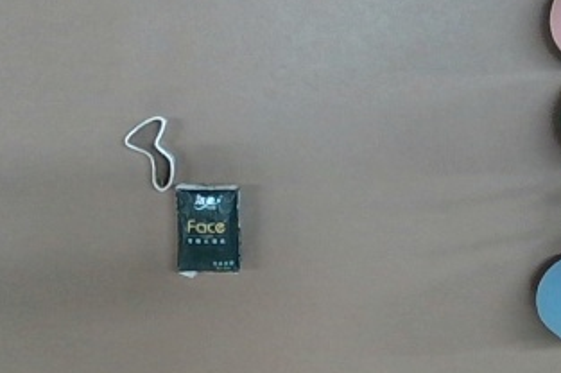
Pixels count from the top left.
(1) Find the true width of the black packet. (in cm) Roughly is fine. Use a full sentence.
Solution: Side to side, the width of the black packet is about 5 cm.
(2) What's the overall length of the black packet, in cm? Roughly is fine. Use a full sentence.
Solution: The overall length of the black packet works out to 7 cm.
